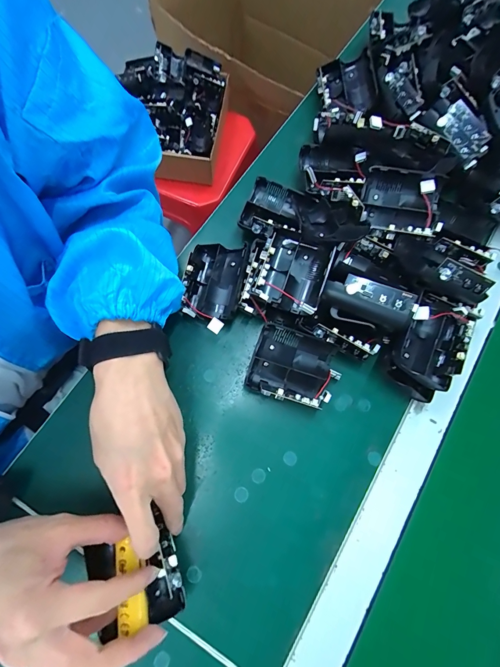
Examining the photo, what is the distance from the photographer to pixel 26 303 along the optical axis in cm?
25.6

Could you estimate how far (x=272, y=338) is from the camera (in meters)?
0.318

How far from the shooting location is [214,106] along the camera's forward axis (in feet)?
2.265

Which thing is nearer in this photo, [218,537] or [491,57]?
[218,537]

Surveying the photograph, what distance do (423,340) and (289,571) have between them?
24.5 cm

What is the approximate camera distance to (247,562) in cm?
28.7

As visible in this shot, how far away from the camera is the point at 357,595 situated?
283 mm

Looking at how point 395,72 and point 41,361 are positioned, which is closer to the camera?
point 41,361

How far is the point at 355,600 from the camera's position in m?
0.281

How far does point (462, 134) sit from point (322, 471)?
387mm

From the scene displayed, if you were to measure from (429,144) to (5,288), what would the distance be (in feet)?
1.421

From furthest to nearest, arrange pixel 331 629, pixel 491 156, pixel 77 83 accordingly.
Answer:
pixel 491 156, pixel 331 629, pixel 77 83

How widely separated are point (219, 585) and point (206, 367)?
19.4 centimetres

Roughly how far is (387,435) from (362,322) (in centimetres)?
12.1

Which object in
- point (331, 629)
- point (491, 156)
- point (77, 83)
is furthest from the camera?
point (491, 156)

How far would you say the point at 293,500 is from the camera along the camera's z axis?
303 millimetres

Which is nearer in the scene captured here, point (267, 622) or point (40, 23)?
point (40, 23)

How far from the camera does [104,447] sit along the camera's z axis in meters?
0.224

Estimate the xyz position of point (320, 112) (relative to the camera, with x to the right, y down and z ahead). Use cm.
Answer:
(8.8, -27.5, 39.9)

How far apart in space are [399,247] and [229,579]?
355mm

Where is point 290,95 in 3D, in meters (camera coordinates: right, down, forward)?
(0.086, -0.509, 0.686)

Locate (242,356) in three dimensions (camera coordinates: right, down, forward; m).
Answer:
(-0.008, 0.024, 0.337)

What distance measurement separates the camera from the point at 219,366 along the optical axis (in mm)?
335
